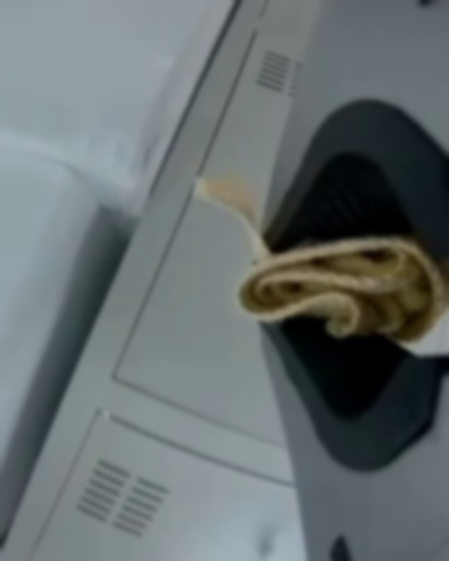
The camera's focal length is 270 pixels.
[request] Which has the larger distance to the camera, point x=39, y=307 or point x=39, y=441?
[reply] In terms of distance to the camera, between point x=39, y=307 and point x=39, y=441 the larger belongs to point x=39, y=441.
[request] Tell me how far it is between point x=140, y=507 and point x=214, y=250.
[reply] The 3D distance between point x=140, y=507 and point x=214, y=250 comes to 242 millimeters.
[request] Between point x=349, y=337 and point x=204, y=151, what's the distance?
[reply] The vector from point x=349, y=337 to point x=204, y=151 has a length of 205 millimeters.
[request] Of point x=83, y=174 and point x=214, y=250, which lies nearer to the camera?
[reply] Between point x=83, y=174 and point x=214, y=250, the one closer to the camera is point x=83, y=174.
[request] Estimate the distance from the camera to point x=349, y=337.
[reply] The z-distance from the camera to point x=349, y=337 is 99 millimeters.
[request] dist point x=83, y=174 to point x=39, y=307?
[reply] The Euclidean distance from point x=83, y=174 to point x=39, y=307 measures 116 millimeters.
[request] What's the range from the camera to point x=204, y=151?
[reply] From where the picture was taken, point x=204, y=151 is about 237 millimeters away.
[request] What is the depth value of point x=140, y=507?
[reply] The photo places point x=140, y=507 at a depth of 194 millimeters.
